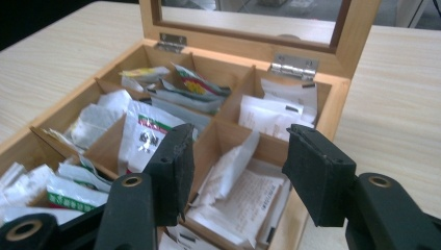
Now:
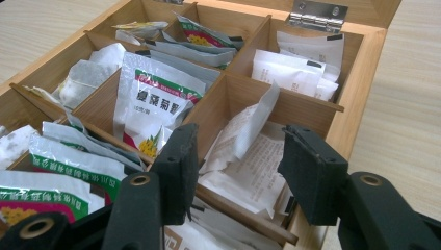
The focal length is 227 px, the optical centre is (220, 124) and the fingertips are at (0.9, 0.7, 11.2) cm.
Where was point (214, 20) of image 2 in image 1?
[207, 68]
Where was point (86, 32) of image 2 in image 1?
[97, 80]
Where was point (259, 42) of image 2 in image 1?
[246, 88]
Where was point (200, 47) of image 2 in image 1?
[193, 95]
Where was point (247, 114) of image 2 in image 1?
[233, 155]
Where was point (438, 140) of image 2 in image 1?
[407, 171]
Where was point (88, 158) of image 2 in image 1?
[97, 196]
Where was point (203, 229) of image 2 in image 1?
out of view
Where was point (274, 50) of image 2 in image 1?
[259, 94]
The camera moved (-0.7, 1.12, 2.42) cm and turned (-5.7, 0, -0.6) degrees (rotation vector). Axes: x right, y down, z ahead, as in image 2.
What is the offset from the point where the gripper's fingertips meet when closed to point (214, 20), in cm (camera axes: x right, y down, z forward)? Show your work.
Same point in image 1: (207, 68)
Lens distortion: small
Corrected for the turn = (207, 68) rotated by (5.7, 0, 0.6) degrees = (207, 43)
Shift in y = 43 − 20 = 23 px
Pixels from centre = 43 − 124 = -81 px
Depth = (focal length × move down − pixels from centre × move ahead) / shift = (227 × 1.12 − (-81) × 2.42) / 23 = (254.24 − (-196.02)) / 23 = 450.26 / 23 = 19.6 cm
Right of the camera = (x − centre x) × depth / focal length = (214 − 220) × 19.6 / 227 = -0.5 cm
Down from the camera = (y − centre y) × depth / focal length = (20 − 124) × 19.6 / 227 = -9.0 cm
From the fingertips = (right, down, depth) − fingertips = (-0.5, -9.0, 19.6) − (0.9, 0.7, 11.2) = (-1.4, -9.7, 8.4) cm
Would the fingertips close on that exact spot? no
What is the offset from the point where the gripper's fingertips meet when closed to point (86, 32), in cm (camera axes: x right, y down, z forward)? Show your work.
Same point in image 1: (97, 80)
Lens distortion: small
Corrected for the turn = (97, 80) rotated by (5.7, 0, 0.6) degrees = (95, 55)
Shift in y = 55 − 32 = 23 px
Pixels from centre = 55 − 124 = -69 px
Depth = (focal length × move down − pixels from centre × move ahead) / shift = (227 × 1.12 − (-69) × 2.42) / 23 = (254.24 − (-166.98)) / 23 = 421.22 / 23 = 18.3 cm
Right of the camera = (x − centre x) × depth / focal length = (86 − 220) × 18.3 / 227 = -10.8 cm
Down from the camera = (y − centre y) × depth / focal length = (32 − 124) × 18.3 / 227 = -7.4 cm
From the fingertips = (right, down, depth) − fingertips = (-10.8, -7.4, 18.3) − (0.9, 0.7, 11.2) = (-11.7, -8.1, 7.1) cm
Would the fingertips close on that exact spot? no
